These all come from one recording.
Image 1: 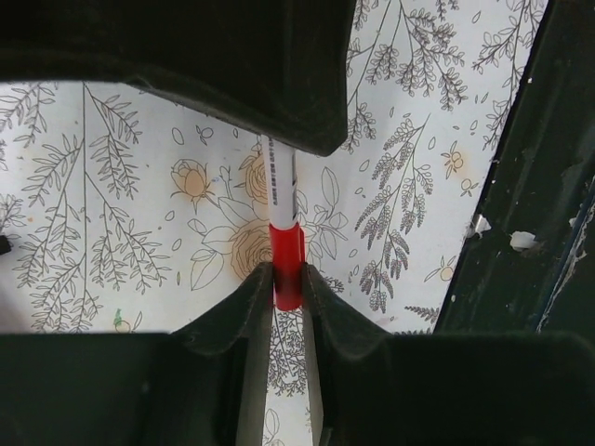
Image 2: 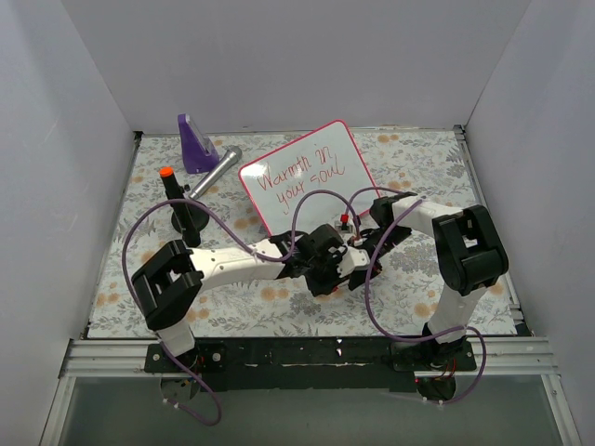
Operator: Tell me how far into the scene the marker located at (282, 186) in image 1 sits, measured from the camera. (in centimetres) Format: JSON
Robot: {"answer_cm": 11.6}
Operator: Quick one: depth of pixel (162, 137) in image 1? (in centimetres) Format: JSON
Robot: {"answer_cm": 17.2}
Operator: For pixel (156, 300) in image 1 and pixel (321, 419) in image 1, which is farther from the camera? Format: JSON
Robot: {"answer": "pixel (156, 300) in image 1"}
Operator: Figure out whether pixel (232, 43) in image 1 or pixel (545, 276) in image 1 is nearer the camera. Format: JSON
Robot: {"answer": "pixel (232, 43) in image 1"}
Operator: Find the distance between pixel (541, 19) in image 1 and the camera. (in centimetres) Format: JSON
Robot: {"answer_cm": 17.5}
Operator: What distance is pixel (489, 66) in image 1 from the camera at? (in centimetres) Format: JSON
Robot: {"answer_cm": 17.9}
